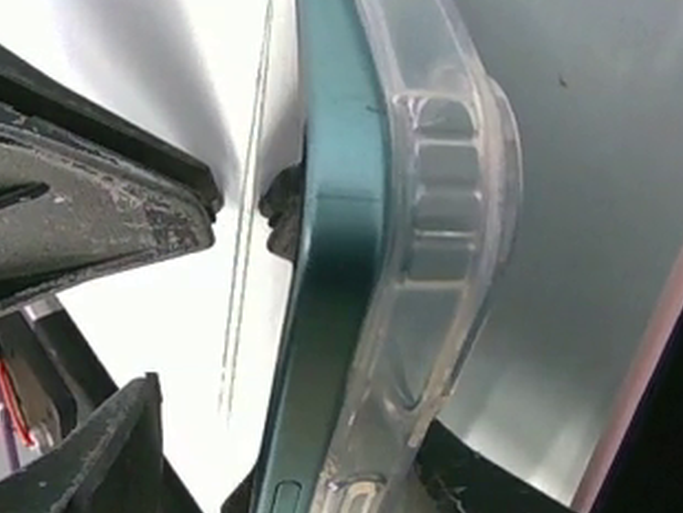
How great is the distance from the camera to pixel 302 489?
9.9cm

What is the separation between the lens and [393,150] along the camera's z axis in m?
0.075

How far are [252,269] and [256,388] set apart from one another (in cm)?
3.7

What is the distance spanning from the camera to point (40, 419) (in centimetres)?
40.4

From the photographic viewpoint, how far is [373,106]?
77 millimetres

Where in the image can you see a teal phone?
[331, 291]

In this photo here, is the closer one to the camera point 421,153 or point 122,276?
point 421,153

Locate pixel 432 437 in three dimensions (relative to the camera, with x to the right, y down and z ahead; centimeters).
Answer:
(1.2, 2.3, 11.2)

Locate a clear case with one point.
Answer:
(448, 181)

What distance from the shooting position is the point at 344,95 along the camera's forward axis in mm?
78

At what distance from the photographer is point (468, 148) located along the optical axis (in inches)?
2.97

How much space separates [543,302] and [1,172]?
109 millimetres

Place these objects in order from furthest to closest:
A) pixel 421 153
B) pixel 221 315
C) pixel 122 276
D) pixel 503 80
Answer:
pixel 122 276 > pixel 221 315 > pixel 503 80 > pixel 421 153

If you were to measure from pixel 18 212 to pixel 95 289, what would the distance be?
125 mm

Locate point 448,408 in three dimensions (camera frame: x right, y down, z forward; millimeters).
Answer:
(18, 27, 152)

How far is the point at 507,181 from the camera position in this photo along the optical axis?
0.077 meters

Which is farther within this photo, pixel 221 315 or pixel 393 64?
pixel 221 315

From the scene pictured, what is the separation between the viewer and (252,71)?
166mm
